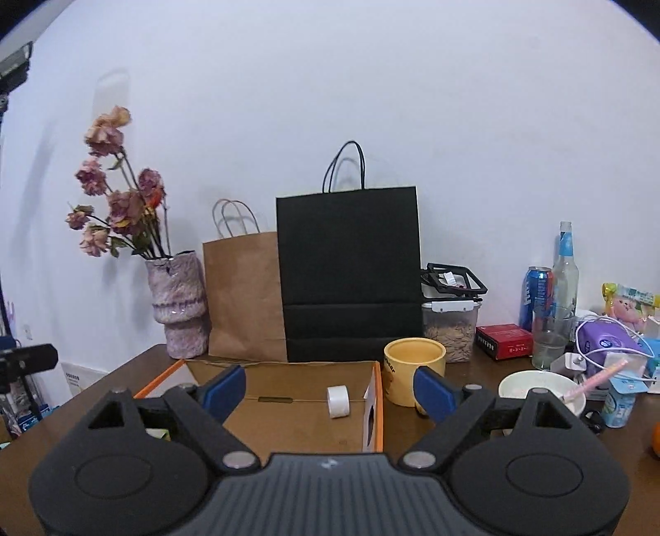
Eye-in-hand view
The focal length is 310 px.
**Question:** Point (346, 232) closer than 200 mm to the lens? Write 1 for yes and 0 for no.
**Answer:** 0

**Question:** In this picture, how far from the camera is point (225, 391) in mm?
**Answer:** 112 mm.

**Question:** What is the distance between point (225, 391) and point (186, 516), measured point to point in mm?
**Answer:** 77 mm.

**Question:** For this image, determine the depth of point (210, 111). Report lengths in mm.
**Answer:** 606 mm.

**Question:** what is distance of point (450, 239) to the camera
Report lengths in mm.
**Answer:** 591 mm.

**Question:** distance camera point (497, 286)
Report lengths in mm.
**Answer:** 594 mm.

